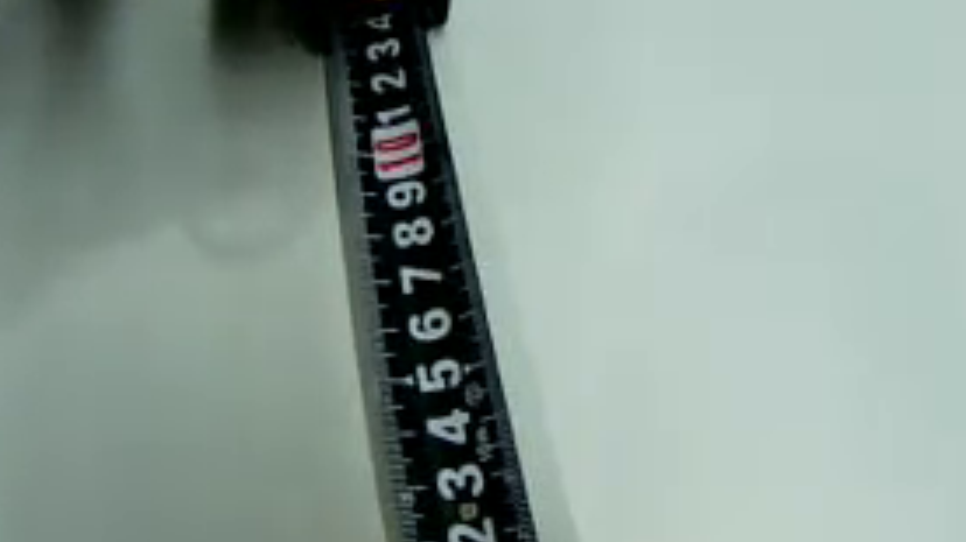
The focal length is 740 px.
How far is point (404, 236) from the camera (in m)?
0.145
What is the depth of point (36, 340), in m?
0.154
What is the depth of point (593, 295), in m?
0.154
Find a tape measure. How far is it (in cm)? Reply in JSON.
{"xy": [453, 477], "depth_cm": 12.2}
